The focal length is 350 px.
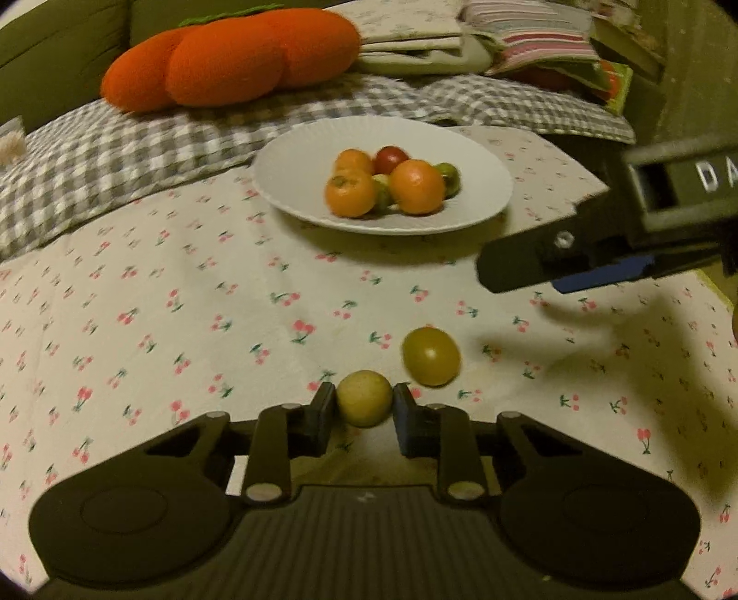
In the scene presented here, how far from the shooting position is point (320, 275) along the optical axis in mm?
224

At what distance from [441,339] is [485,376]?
0.037 metres

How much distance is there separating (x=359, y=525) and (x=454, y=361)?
0.400 feet

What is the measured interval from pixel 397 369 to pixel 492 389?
0.176ft

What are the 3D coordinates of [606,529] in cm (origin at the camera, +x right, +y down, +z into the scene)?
(4.3, 3.9, 4.0)

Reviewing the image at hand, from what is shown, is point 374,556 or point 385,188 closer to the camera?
point 374,556

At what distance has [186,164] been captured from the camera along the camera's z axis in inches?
11.39

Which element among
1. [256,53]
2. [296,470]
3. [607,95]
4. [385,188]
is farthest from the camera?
[607,95]

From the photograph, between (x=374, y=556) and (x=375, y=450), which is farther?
(x=375, y=450)

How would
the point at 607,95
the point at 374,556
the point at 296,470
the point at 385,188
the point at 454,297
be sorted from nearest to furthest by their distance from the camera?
the point at 374,556 < the point at 296,470 < the point at 454,297 < the point at 385,188 < the point at 607,95

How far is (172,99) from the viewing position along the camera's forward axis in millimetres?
283

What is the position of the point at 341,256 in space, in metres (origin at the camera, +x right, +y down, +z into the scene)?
(-0.016, -0.037, 0.236)

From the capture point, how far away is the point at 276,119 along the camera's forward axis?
32.6 centimetres

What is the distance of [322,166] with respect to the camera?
0.961 feet

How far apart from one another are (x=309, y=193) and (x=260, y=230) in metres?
0.049

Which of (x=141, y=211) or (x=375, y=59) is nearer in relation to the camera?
(x=141, y=211)

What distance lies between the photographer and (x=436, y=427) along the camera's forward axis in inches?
4.07

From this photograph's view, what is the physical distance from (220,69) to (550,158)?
39.8cm

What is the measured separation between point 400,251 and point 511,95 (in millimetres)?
438

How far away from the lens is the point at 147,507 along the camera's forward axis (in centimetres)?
4.8

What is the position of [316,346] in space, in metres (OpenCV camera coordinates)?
(-0.027, 0.020, 0.189)

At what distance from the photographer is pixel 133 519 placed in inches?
1.71

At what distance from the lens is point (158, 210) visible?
27.2 centimetres
